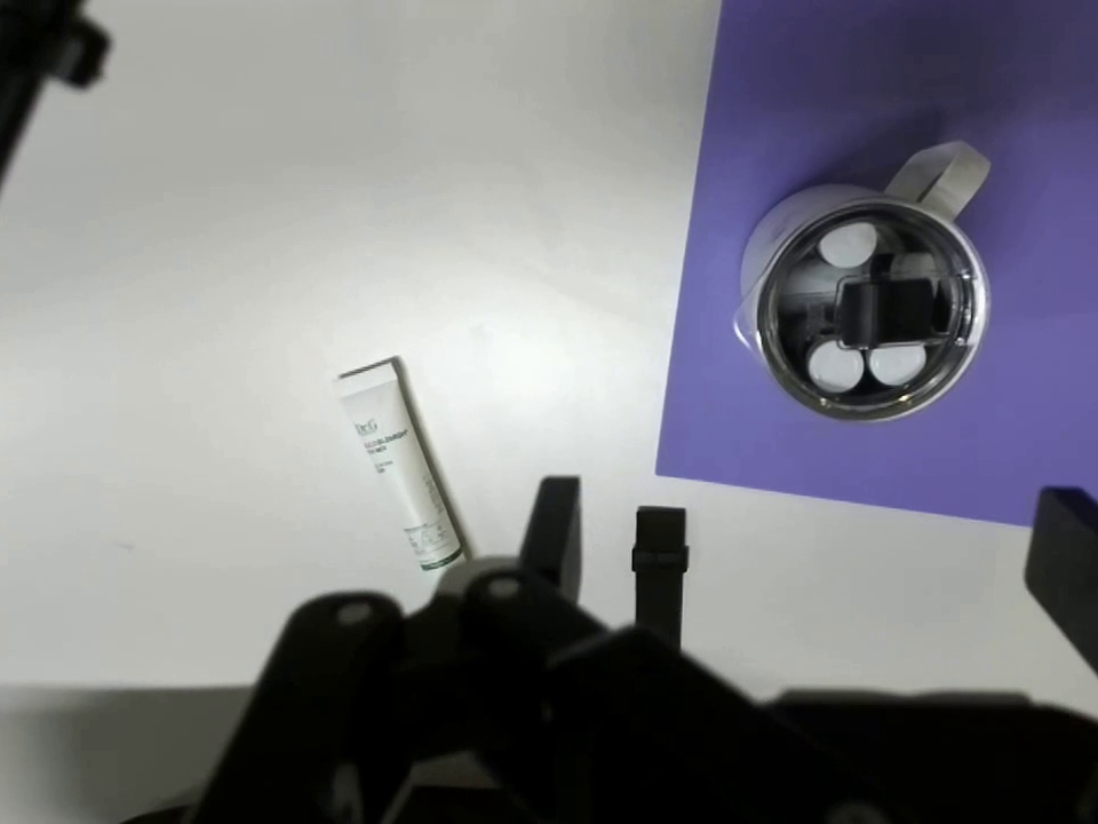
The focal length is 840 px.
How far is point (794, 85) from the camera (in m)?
0.379
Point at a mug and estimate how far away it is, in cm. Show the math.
Position in the image: (864, 276)
Endpoints: (862, 187), (862, 420)
Apparent size = 420 − 187 = 233 px
True size ≈ 8.9 cm
Distance from the camera = focal length × true size / apparent size = 840 × 8.9 / 233 = 32.1 cm
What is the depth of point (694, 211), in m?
0.398
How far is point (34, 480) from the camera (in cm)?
45.7
